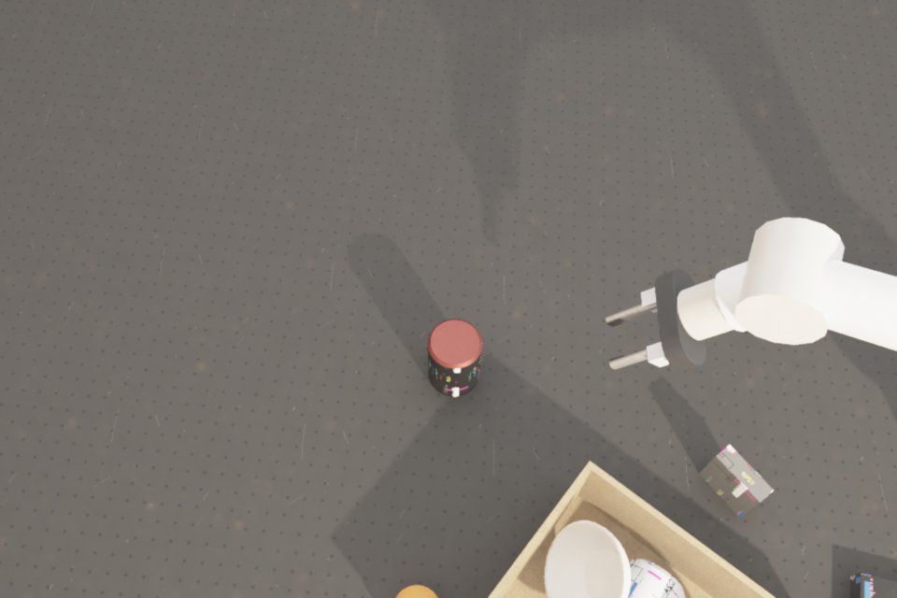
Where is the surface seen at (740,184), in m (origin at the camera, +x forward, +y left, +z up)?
(1.393, -0.486, 0.190)

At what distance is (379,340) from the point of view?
1.248 m

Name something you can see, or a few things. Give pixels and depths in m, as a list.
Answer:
- can (454, 357): 1.116 m

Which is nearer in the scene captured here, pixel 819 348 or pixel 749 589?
pixel 749 589

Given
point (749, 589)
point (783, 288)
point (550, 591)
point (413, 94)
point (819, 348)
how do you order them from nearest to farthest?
1. point (783, 288)
2. point (749, 589)
3. point (550, 591)
4. point (819, 348)
5. point (413, 94)

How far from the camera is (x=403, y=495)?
113.8 cm

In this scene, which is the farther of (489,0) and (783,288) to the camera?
(489,0)

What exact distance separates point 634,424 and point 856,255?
1.564 ft

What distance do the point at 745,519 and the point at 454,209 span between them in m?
0.634

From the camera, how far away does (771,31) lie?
5.120ft

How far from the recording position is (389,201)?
1.367 meters

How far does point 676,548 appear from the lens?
103.6 centimetres

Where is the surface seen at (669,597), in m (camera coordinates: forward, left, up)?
(1.008, -0.266, -0.359)

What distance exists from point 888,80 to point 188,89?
1.250 meters

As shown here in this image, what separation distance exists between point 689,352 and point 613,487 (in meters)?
0.193

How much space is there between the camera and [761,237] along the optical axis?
934 millimetres

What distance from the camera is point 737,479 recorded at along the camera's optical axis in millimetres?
1075

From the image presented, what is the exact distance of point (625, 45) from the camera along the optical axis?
5.049ft
